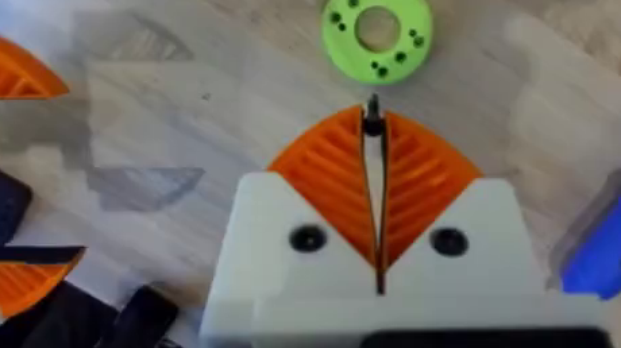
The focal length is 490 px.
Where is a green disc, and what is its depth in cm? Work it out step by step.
Pixel: (375, 27)
Endpoints: (323, 29), (431, 29)
Size in the image = 431 - 323 = 108 px
Actual size ~ 8.6 cm
Depth = focal length * actual size / size in the image = 490 * 8.6 / 108 = 39.0 cm
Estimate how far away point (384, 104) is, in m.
0.43
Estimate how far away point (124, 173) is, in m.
0.46
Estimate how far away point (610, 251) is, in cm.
41.3
